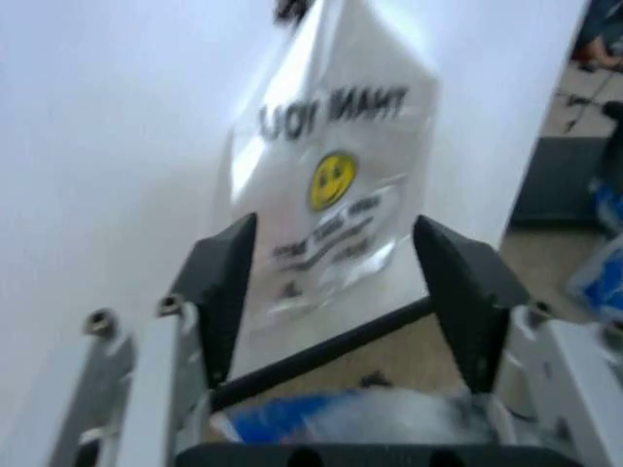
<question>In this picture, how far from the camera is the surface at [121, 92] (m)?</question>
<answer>0.354 metres.</answer>
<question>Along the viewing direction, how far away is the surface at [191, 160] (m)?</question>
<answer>0.416 metres.</answer>
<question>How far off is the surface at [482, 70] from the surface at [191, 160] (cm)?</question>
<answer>49.4 centimetres.</answer>
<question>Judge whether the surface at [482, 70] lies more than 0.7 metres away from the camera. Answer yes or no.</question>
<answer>No.</answer>
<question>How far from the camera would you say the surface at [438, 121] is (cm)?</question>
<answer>55.6 centimetres.</answer>
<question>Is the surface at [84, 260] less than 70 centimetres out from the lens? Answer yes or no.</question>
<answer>Yes.</answer>
